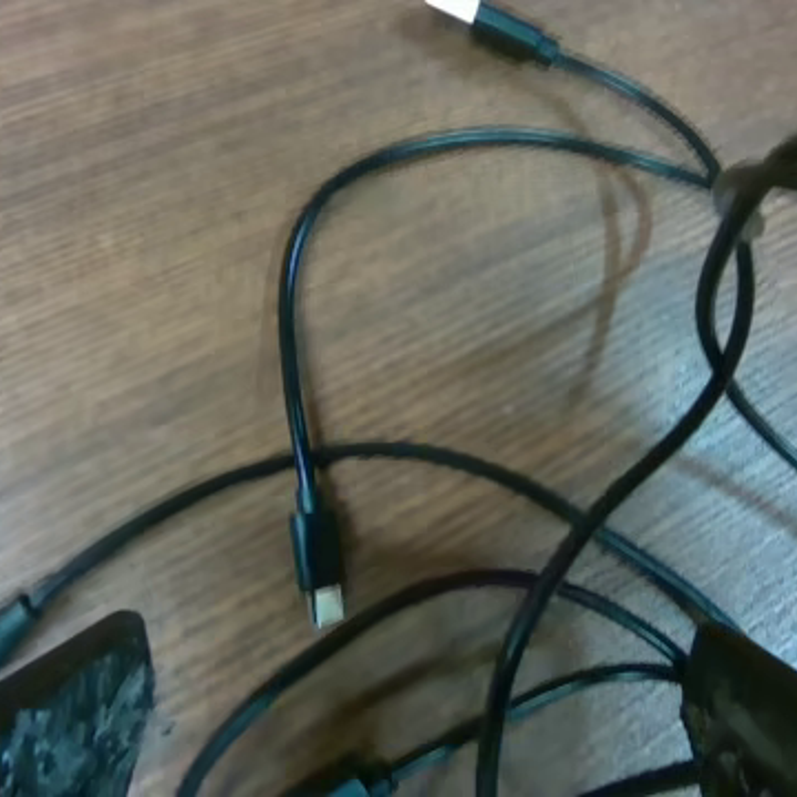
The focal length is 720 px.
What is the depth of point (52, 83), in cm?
15.5
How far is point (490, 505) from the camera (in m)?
0.159
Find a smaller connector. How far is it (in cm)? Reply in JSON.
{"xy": [311, 523], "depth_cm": 14.6}
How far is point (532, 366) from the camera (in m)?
0.170
